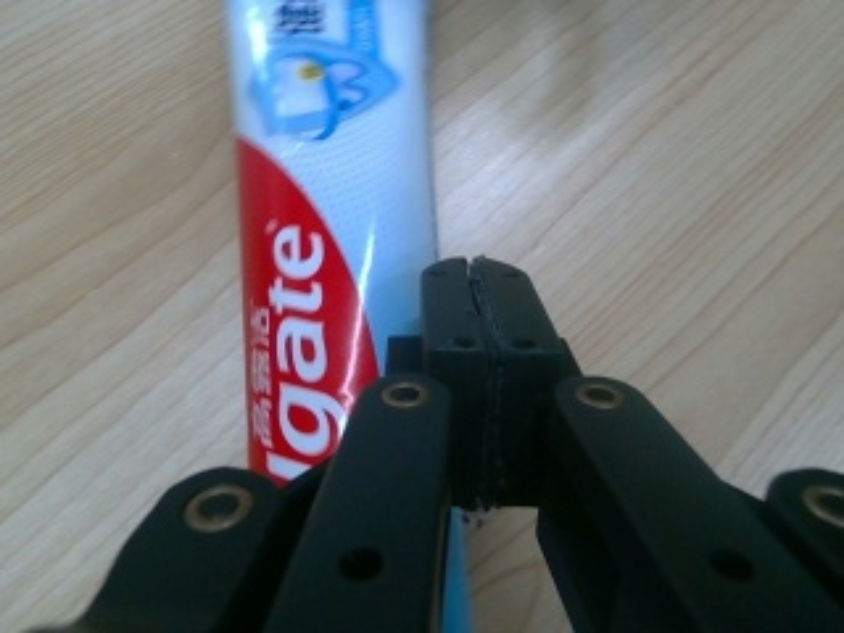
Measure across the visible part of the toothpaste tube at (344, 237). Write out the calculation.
True size ~ 4.0 cm
Edge pixels: (243, 241), (432, 234)
Size in the image = sqrt((432 - 243)**2 + (241 - 234)**2) = 189 px
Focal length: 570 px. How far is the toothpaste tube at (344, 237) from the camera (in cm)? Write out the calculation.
Depth = focal length * true size / size in the image = 570 * 4.0 / 189 = 12.1 cm
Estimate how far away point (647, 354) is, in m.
0.139
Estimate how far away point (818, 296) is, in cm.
14.5
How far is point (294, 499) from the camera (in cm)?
6.5
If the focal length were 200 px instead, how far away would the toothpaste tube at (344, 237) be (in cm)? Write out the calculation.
Depth = focal length * true size / size in the image = 200 * 4.0 / 189 = 4.2 cm
